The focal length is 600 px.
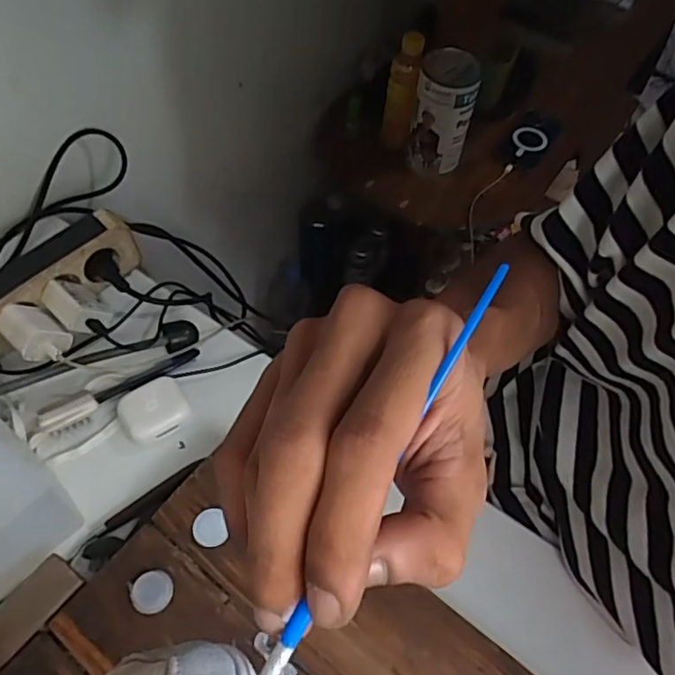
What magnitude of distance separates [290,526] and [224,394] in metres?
0.398

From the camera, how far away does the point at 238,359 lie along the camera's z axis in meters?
0.561

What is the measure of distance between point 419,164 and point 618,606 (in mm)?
714

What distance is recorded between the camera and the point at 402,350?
173 millimetres

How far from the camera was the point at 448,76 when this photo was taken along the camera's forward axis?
2.666 feet

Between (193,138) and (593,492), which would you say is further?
(193,138)

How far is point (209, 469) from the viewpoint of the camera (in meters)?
0.461

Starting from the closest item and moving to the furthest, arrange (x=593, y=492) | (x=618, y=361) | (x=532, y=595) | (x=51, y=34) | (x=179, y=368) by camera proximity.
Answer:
(x=618, y=361) < (x=593, y=492) < (x=532, y=595) < (x=179, y=368) < (x=51, y=34)

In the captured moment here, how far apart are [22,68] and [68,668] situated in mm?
715

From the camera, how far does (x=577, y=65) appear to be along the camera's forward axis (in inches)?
43.98

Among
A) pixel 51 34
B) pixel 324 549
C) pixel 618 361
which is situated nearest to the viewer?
pixel 324 549

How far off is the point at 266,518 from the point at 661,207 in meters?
0.276

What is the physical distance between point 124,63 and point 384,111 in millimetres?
390

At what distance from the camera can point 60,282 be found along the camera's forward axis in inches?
21.35

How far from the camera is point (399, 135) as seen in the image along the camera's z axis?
0.984 metres

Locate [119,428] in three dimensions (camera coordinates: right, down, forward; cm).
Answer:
(-18.9, 7.9, 51.9)

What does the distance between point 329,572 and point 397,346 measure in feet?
0.211

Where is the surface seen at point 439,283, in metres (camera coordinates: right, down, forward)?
(0.224, -0.119, 1.322)

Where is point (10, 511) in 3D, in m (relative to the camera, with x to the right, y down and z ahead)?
(-0.215, 0.115, 0.394)

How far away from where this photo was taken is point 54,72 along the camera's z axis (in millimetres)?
800

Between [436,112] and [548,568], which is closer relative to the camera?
[548,568]

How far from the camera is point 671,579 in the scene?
33.8 cm
